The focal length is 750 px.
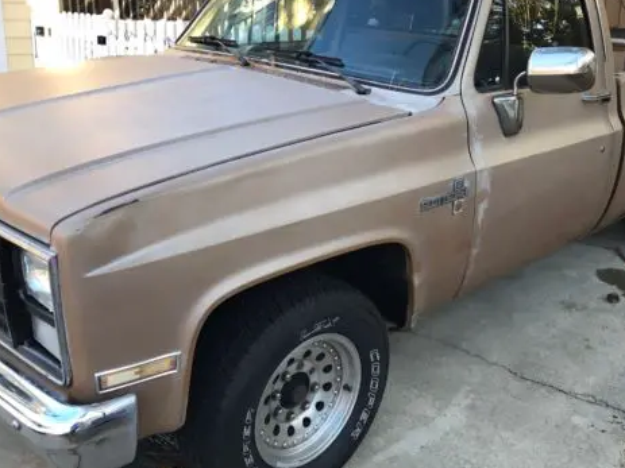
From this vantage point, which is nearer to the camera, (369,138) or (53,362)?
(53,362)

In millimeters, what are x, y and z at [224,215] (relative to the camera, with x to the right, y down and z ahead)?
(-272, -60, 2367)

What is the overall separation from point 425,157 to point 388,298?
0.63m

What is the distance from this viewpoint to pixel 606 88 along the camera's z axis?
399cm

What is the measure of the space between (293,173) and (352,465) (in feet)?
4.43

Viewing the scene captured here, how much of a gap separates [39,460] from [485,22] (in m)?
2.66

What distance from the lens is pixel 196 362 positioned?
2.61 m

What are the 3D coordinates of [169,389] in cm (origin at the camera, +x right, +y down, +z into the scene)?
(-44, 48, 236)

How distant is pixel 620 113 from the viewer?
408 centimetres

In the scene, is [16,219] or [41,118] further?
[41,118]

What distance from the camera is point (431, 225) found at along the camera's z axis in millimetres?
3010

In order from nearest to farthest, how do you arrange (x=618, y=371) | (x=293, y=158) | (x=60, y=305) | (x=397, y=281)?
(x=60, y=305) < (x=293, y=158) < (x=397, y=281) < (x=618, y=371)

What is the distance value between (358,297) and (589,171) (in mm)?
1727

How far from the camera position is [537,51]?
10.3 feet

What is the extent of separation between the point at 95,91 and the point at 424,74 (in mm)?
1417

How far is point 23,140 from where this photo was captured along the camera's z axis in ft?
8.70

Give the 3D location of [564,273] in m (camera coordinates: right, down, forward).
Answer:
(1.75, 0.27, 5.12)

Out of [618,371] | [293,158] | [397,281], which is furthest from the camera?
[618,371]

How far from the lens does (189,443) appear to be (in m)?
2.64

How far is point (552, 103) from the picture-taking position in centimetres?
364

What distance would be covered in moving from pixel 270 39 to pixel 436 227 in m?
1.36

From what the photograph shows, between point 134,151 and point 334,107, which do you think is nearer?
point 134,151

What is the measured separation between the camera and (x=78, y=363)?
86.6 inches
